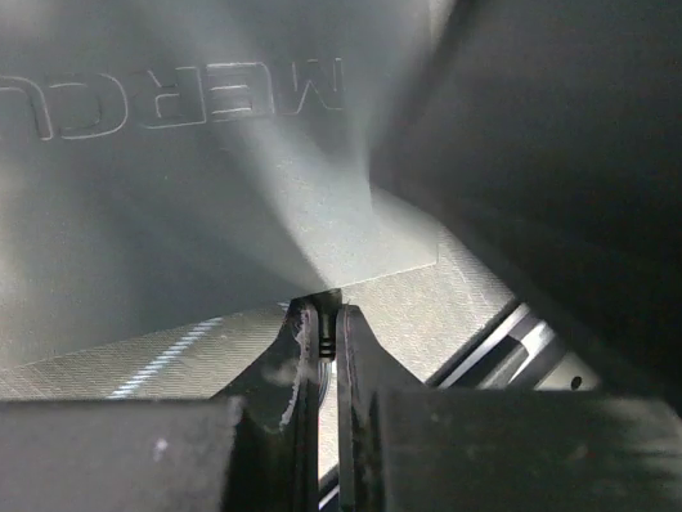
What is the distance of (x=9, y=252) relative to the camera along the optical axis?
9.5 centimetres

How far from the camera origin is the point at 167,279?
109 millimetres

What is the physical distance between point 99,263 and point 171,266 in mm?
14

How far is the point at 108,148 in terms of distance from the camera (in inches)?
3.82

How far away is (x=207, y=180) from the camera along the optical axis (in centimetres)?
10.7

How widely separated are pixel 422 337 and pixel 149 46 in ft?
0.400

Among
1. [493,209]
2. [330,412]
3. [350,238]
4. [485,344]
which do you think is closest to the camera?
[493,209]

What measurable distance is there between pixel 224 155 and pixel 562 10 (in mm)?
70

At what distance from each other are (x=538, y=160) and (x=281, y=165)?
2.38 inches

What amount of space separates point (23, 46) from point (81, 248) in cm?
3.8

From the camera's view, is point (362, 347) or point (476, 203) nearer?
point (476, 203)

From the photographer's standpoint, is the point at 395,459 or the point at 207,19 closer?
the point at 395,459

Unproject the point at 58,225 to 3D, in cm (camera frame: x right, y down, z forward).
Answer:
(-5.5, -0.6, 9.7)

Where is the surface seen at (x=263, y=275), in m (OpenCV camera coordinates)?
(-0.018, 0.005, 0.118)

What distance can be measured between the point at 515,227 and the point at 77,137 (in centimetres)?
8.0

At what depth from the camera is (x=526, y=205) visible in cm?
7.1

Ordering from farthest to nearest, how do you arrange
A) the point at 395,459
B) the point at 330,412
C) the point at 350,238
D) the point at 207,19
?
the point at 330,412 → the point at 350,238 → the point at 207,19 → the point at 395,459

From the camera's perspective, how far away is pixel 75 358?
12.7 cm

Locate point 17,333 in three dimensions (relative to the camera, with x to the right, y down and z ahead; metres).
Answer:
(-0.065, 0.016, 0.101)

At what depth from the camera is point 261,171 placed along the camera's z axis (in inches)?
4.37

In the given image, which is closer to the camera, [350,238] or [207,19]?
[207,19]

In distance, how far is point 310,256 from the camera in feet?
0.398

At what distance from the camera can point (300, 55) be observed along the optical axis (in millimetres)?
109
